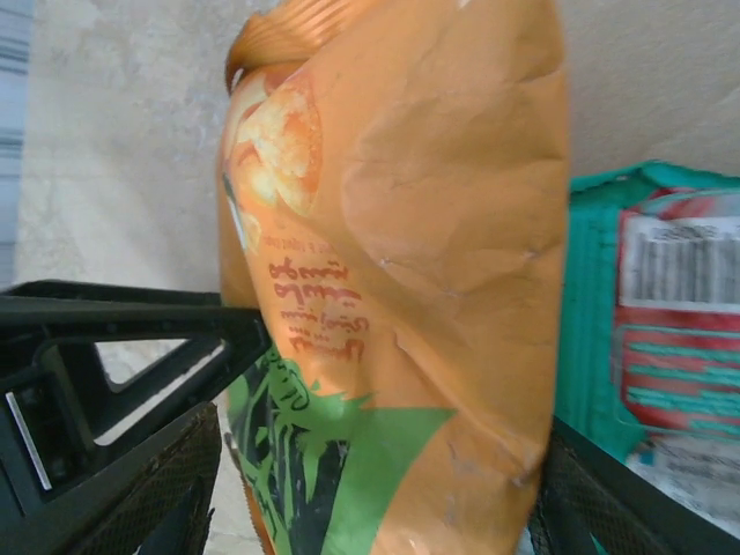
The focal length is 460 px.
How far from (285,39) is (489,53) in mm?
64

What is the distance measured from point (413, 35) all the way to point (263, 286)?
0.222ft

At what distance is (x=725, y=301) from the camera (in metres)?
0.084

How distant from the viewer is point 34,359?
0.118 meters

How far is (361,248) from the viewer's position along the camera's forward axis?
3.22 inches

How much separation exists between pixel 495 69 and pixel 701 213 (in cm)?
5.4

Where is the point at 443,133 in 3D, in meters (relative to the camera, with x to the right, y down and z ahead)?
(0.012, -0.021, 0.069)

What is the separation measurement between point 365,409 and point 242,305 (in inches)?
3.54

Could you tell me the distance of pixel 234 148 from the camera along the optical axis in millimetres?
105

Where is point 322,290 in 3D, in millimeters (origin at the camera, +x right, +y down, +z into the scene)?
(-10, 3, 97)

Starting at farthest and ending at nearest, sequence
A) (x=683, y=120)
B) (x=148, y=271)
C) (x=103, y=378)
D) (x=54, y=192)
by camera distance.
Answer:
(x=54, y=192) > (x=148, y=271) > (x=103, y=378) > (x=683, y=120)

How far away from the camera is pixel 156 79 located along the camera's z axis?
229 mm

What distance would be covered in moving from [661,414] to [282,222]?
0.283 feet

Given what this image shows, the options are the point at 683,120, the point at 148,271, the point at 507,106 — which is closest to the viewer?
the point at 507,106

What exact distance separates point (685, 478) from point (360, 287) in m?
0.074

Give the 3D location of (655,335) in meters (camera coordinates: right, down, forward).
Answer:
(0.057, 0.012, 0.090)

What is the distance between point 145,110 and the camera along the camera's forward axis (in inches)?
9.37

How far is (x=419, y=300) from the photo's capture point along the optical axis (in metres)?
0.079

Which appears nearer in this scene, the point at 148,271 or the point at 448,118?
the point at 448,118

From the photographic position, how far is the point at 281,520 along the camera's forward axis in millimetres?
122

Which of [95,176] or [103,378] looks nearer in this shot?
[103,378]

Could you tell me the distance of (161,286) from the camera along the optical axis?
0.828 feet

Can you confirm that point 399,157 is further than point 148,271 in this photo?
No
